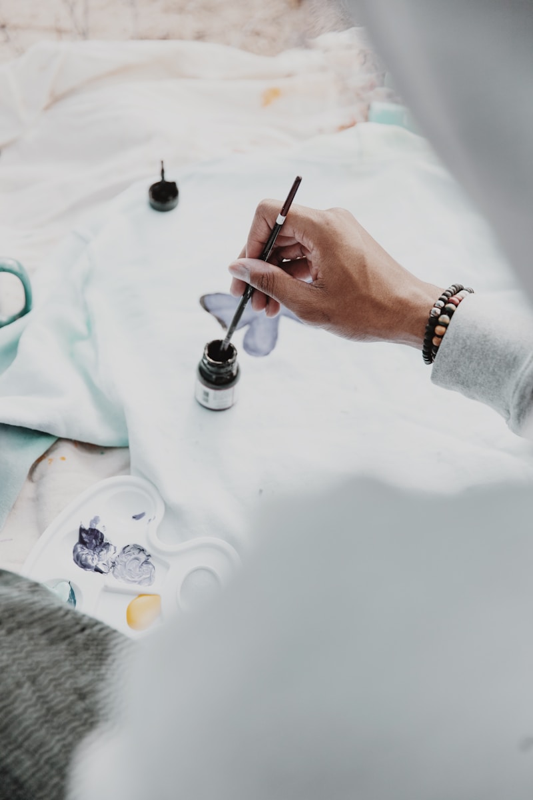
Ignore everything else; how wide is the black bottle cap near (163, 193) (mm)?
31 mm
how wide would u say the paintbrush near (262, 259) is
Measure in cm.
0.7 cm
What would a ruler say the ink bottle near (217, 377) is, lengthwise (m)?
0.061 m
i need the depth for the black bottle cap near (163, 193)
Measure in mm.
994 mm
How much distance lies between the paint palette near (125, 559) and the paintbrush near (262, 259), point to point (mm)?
267 mm
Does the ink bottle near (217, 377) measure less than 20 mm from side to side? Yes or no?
no
